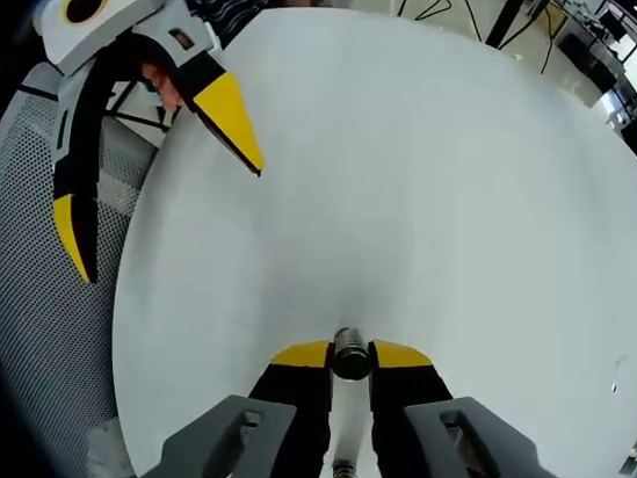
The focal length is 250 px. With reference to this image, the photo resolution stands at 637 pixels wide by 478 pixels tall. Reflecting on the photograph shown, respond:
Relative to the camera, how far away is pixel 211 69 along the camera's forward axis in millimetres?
84

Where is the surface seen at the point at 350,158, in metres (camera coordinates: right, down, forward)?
(0.022, -0.057, 0.166)

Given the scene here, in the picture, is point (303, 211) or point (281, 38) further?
point (281, 38)

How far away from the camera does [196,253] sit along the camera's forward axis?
0.154 m

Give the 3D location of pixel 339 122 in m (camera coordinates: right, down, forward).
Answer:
(0.015, -0.090, 0.175)

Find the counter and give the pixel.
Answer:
[449, 158]

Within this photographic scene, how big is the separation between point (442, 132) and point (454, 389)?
0.194m

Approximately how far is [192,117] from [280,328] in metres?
0.199

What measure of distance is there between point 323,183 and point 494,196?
133 mm

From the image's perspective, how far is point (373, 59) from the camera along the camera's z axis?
7.73 inches

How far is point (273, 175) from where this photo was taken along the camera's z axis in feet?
0.543

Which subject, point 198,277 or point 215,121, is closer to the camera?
point 215,121

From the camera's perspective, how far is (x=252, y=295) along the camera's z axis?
0.477 feet

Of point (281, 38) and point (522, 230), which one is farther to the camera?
point (281, 38)

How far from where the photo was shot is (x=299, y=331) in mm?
138

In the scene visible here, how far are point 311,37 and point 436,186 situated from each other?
22.3 cm

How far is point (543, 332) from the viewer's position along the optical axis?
0.401 feet

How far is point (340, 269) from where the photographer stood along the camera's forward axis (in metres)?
0.146
